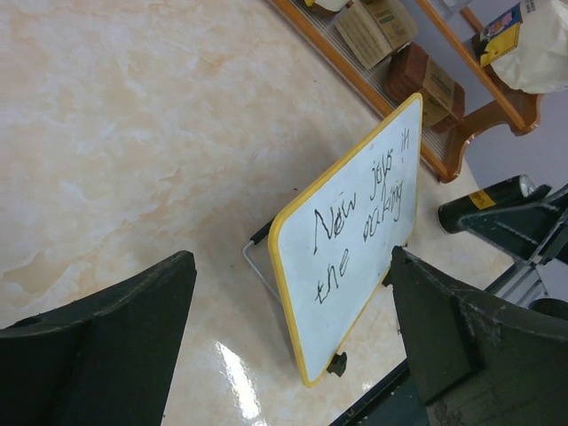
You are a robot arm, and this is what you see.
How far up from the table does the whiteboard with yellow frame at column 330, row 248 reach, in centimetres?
14.7 cm
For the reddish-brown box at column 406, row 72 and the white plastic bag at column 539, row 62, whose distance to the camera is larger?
the reddish-brown box
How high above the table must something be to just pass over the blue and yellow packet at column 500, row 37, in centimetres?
22.0 cm
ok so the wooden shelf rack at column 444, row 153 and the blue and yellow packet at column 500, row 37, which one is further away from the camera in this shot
the wooden shelf rack
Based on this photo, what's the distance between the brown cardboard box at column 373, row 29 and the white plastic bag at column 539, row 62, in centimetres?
24.9 cm
